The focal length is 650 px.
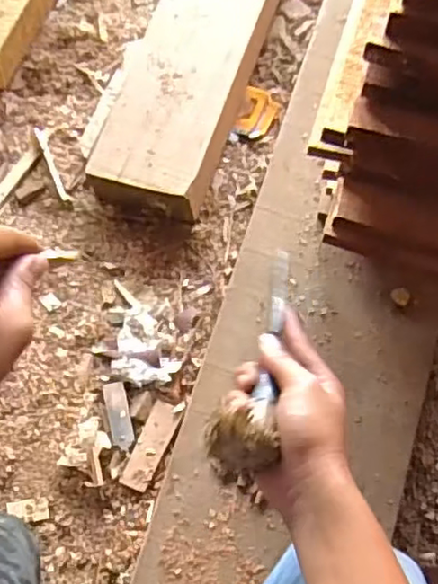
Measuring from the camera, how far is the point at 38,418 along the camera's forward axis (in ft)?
2.633

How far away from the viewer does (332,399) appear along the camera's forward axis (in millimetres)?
446

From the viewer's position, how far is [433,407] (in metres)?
0.819

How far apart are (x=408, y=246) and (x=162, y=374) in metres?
0.326

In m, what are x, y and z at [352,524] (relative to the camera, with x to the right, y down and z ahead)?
(0.086, 0.151, 0.396)

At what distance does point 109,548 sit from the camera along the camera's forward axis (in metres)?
0.718

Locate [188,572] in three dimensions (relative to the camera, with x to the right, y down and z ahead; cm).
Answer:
(-3.5, 31.9, 68.9)

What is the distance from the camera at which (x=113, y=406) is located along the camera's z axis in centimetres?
79.6

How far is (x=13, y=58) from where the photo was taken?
3.282 ft

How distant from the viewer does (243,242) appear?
0.884 metres

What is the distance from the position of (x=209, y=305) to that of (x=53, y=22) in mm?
513

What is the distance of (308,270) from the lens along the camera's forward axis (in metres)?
0.860

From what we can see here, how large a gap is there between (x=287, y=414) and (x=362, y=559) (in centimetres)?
10.6

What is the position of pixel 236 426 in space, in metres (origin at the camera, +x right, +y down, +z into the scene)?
(0.012, 0.089, 0.413)

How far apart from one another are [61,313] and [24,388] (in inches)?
4.53

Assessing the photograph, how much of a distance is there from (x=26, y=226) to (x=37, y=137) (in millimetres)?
137

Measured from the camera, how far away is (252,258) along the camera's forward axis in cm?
85.9

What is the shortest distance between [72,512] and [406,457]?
1.352 feet
